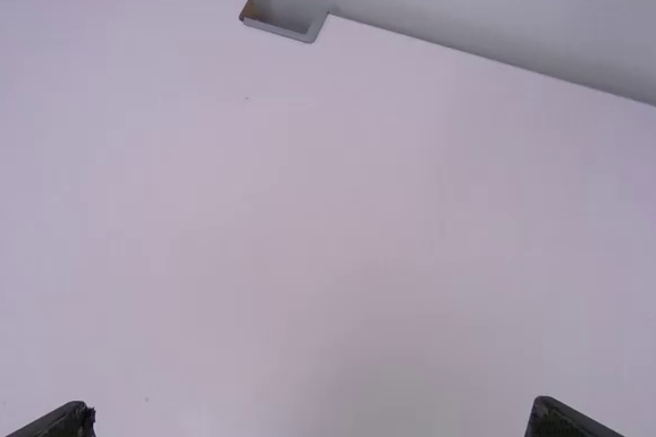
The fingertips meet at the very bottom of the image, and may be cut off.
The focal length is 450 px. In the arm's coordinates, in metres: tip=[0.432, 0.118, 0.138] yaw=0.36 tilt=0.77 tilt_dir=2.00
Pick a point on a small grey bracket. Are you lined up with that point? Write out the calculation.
Small grey bracket: pixel (252, 17)
Where the gripper would land if lowered straight down: (330, 414)
Offset right in the picture ≈ -0.056 m
Offset up in the picture ≈ 0.299 m
Picture right, in the arm's axes = (cos(yaw), sin(yaw)) = (cos(0.36), sin(0.36)) = (0.936, 0.352)
Picture up, in the arm's axes = (-sin(yaw), cos(yaw)) = (-0.352, 0.936)
Move = offset right × picture right + offset up × picture up = -0.056 × (0.936, 0.352) + 0.299 × (-0.352, 0.936) = (-0.158, 0.260) m
Target = tip + move = (0.432, 0.118) + (-0.158, 0.260) = (0.274, 0.378) m
Length of the move = √((-0.158)² + 0.260²) = 0.304 m
Lined up (within 0.02 m)? 0.304 ≥ 0.02, so no
